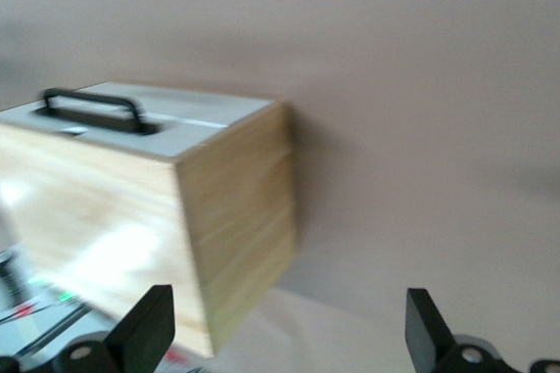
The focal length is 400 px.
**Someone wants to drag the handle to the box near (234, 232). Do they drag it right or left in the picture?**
Right.

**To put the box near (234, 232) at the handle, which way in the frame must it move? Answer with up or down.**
Up.

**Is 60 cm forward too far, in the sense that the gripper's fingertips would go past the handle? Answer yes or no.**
Yes.

